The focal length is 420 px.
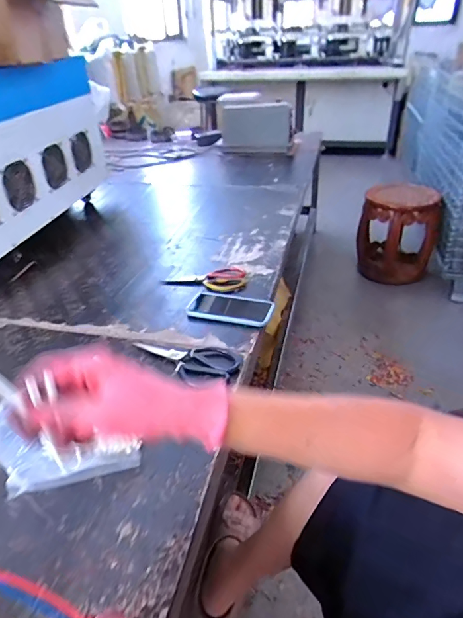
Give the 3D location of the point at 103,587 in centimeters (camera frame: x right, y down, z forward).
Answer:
(-13.3, 29.0, 44.3)

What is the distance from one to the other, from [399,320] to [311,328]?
42.2 centimetres

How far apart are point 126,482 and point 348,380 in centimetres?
102.0

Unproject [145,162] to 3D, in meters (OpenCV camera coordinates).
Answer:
(-0.378, -0.647, 1.876)

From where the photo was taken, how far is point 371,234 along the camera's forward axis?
1921 mm

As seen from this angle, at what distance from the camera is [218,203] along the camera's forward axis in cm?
143.1

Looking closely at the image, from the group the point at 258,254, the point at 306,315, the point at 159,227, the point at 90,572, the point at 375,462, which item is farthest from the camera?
the point at 306,315

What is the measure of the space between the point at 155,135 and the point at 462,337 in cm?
165.7

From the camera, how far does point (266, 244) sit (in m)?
1.102

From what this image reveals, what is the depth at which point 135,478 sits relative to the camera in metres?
0.547

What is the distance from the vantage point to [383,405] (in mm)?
379

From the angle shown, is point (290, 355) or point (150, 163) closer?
point (290, 355)

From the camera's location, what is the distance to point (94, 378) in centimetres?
32.4

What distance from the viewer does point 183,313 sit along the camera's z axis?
849 mm

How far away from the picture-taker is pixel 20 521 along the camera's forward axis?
50.4 cm

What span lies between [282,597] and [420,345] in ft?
3.654

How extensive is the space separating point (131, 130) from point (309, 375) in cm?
163.8

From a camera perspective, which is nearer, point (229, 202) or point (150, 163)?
point (229, 202)

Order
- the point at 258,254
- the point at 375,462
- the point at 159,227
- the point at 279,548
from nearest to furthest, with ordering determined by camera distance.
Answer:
the point at 375,462, the point at 279,548, the point at 258,254, the point at 159,227

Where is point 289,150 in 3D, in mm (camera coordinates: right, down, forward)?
(240, -656, 1760)

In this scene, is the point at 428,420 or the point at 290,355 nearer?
the point at 428,420

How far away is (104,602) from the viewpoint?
431 mm

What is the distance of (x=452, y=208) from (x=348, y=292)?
1.705 ft
